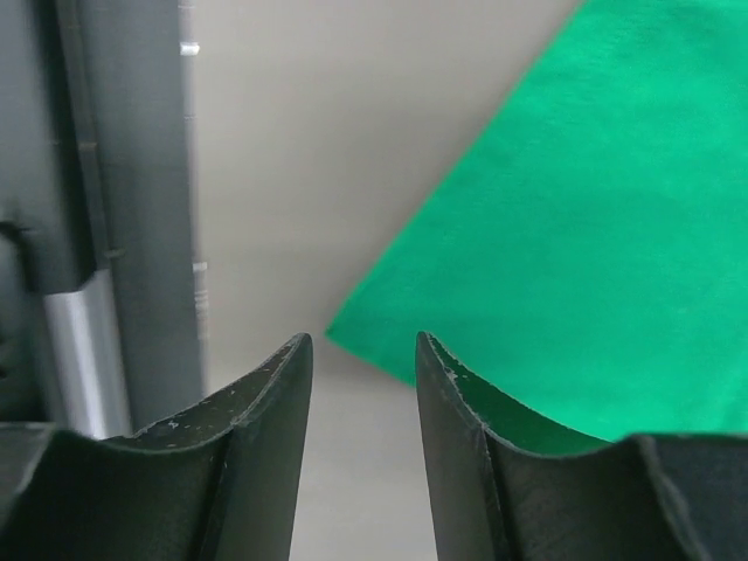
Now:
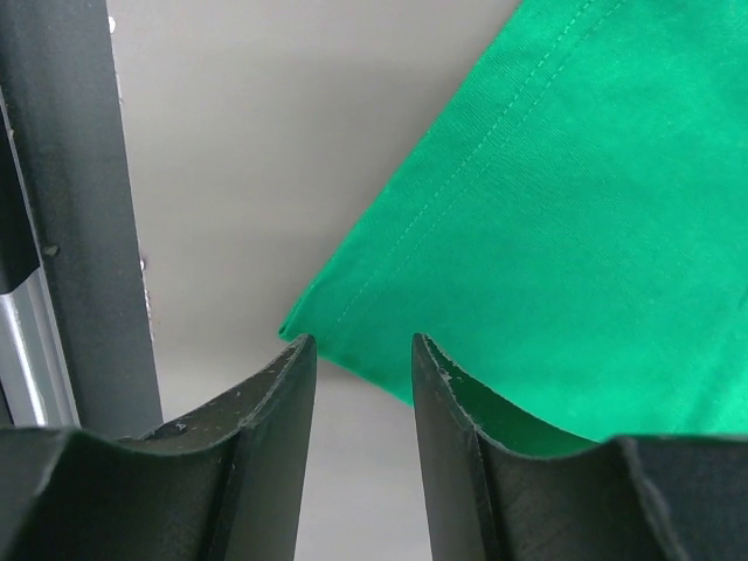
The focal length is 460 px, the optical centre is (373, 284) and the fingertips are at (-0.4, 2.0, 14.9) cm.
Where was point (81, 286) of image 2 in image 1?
[138, 288]
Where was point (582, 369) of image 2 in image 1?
[611, 377]
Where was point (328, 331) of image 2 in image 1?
[371, 333]
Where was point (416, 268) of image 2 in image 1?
[455, 274]
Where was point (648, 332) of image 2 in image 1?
[677, 341]
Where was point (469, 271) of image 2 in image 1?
[504, 278]
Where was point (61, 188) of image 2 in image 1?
[128, 197]
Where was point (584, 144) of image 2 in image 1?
[618, 158]
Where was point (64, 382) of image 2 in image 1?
[117, 377]
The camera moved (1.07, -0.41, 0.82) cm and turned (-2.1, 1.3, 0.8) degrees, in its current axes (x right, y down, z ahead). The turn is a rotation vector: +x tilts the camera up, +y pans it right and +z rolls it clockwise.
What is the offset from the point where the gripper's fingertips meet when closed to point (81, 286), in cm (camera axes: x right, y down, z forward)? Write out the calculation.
In image 1: (138, 288)
Lens distortion: small
Without the rotation = (138, 288) rotated by (2.1, -1.3, -0.8) degrees = (125, 274)
Parallax in x = 125 - 81 = 44 px
Pixels from centre = 125 - 373 = -248 px
Depth = (focal length × move right - pixels from centre × move ahead) / parallax = (460 × 1.07 - (-248) × 0.82) / 44 = (492.2 - (-203.36)) / 44 = 695.56 / 44 = 15.8 cm
Right of the camera ≈ -10.2 cm
Down from the camera ≈ 0.1 cm
Offset = (right, down, depth) - fingertips = (-10.2, 0.1, 15.8) - (-0.4, 2.0, 14.9) = (-9.8, -1.9, 0.9) cm
Would the fingertips close on that exact spot? no
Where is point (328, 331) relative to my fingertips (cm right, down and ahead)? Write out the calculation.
In image 1: (371, 333)
Lens distortion: small
Without the rotation = (371, 333) rotated by (2.1, -1.3, -0.8) degrees = (361, 316)
Parallax in x = 361 - 328 = 33 px
Pixels from centre = 361 - 373 = -12 px
Depth = (focal length × move right - pixels from centre × move ahead) / parallax = (460 × 1.07 - (-12) × 0.82) / 33 = (492.2 - (-9.84)) / 33 = 502.04 / 33 = 15.2 cm
Right of the camera = (x - centre x) × depth / focal length = (328 - 373) × 15.2 / 460 = -1.5 cm
Down from the camera = (y - centre y) × depth / focal length = (331 - 284) × 15.2 / 460 = 1.6 cm
Offset = (right, down, depth) - fingertips = (-1.5, 1.6, 15.2) - (-0.4, 2.0, 14.9) = (-1.1, -0.4, 0.3) cm
Would the fingertips close on that exact spot? maybe
